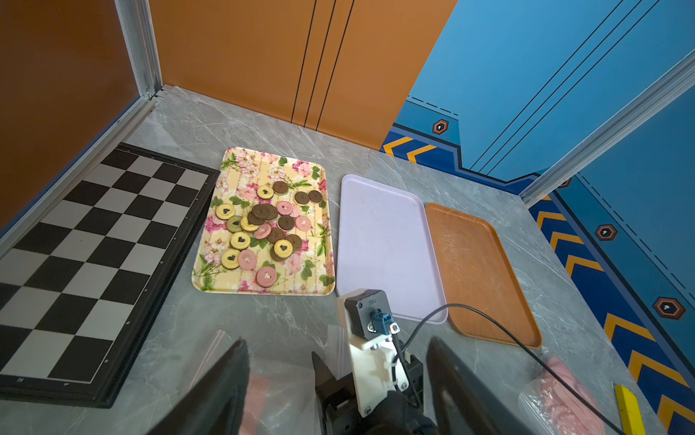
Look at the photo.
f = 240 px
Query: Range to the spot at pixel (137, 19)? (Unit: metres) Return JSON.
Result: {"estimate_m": 0.492}
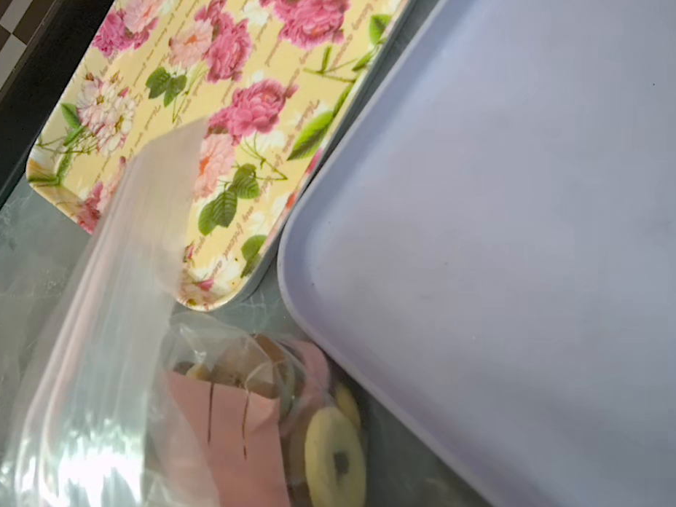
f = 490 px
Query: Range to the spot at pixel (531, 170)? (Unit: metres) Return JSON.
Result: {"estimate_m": 0.178}
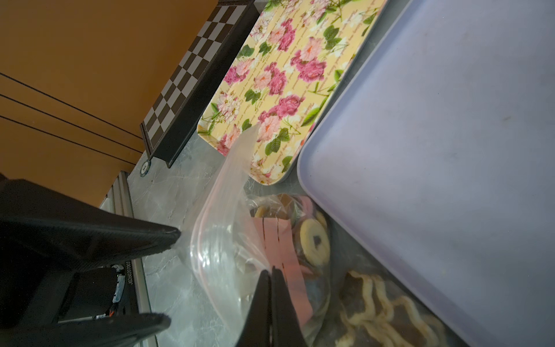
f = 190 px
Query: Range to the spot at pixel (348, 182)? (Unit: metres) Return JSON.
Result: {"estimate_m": 0.169}
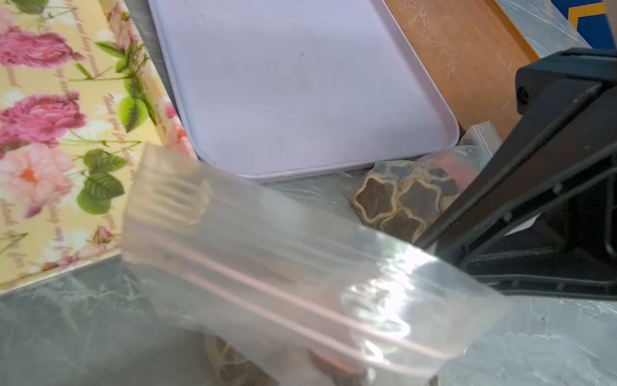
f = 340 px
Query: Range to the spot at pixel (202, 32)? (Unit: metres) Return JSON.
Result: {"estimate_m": 0.276}
